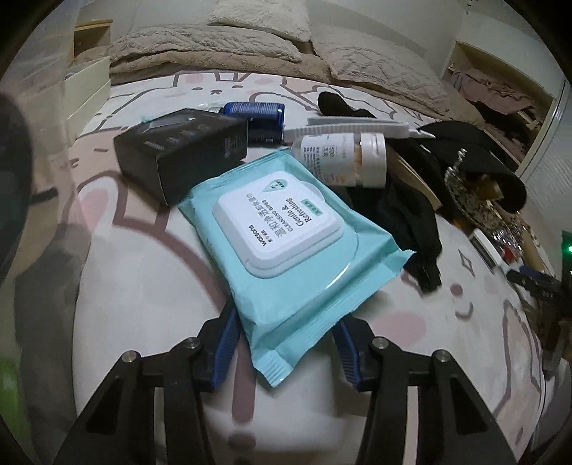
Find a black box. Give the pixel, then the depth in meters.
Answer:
[178,150], 0.140 meters

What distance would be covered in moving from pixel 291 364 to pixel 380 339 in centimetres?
4.5

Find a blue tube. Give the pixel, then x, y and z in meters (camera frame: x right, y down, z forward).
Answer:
[261,114], at (-0.025, -0.147, 0.215)

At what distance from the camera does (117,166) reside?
0.186 m

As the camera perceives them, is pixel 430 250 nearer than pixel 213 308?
No

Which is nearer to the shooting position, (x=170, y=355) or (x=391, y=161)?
(x=170, y=355)

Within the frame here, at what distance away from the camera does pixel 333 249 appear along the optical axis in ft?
0.391

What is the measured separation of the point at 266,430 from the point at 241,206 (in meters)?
0.132

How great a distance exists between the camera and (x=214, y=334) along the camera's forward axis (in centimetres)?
8.5

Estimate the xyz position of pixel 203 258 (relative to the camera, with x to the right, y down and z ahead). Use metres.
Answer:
(-0.054, 0.009, 0.140)

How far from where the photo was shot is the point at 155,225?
14.9 centimetres

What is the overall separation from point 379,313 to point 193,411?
12.7 cm

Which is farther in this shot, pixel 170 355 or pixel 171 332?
pixel 171 332

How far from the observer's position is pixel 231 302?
11.4 cm

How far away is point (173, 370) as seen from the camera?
2.37 inches

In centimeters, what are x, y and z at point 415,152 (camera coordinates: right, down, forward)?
(16.2, -11.4, 21.8)

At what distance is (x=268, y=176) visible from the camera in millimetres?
155

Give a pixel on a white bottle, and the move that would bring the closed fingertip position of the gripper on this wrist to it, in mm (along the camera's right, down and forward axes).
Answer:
[343,159], offset (49, -105, 36)

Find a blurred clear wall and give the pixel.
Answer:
[32,200]

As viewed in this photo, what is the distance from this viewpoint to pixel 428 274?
0.149 m

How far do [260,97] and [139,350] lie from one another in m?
0.425
